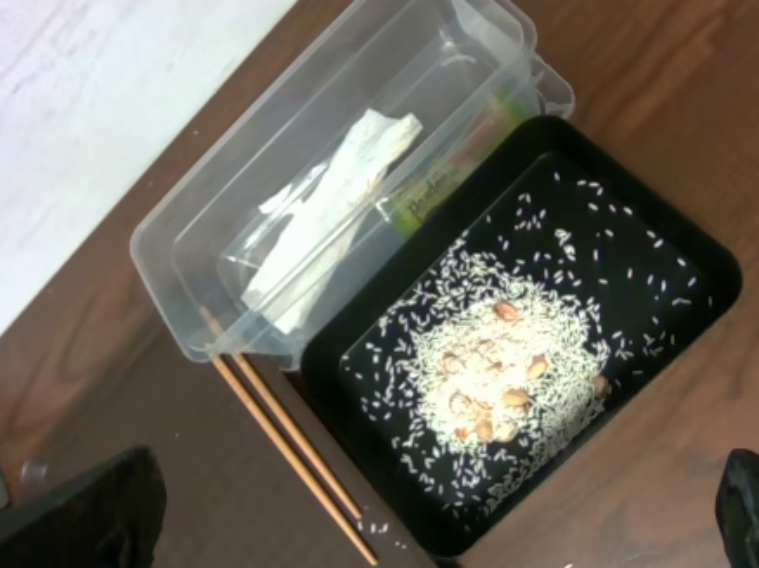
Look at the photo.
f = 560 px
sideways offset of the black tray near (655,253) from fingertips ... Right by 151 mm.
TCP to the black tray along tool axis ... 292 mm.
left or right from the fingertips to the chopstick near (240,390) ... Left.
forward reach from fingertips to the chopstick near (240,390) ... 331 mm.
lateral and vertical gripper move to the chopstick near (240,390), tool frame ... Left by 169 mm, down by 206 mm.
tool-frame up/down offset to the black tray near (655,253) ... Down by 65 mm.
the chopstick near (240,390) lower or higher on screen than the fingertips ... Higher.
